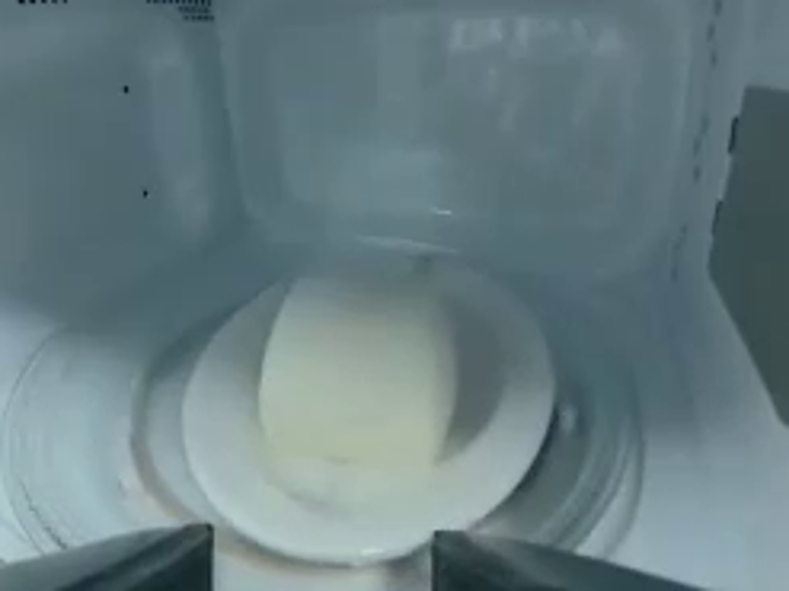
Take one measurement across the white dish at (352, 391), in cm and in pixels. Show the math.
True span ≈ 5.8 cm
Edge pixels: (261, 381), (455, 397)
Span in the image = sqrt((455 - 261)^2 + (397 - 381)^2) = 195 px
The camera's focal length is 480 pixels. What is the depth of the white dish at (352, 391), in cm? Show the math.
Distance from the camera = focal length * true span / span in the image = 480 * 5.8 / 195 = 14.3 cm
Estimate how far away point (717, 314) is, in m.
0.15
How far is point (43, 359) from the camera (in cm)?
21.4
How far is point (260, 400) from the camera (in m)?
0.14
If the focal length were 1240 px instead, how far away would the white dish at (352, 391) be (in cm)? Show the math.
Distance from the camera = focal length * true span / span in the image = 1240 * 5.8 / 195 = 36.9 cm
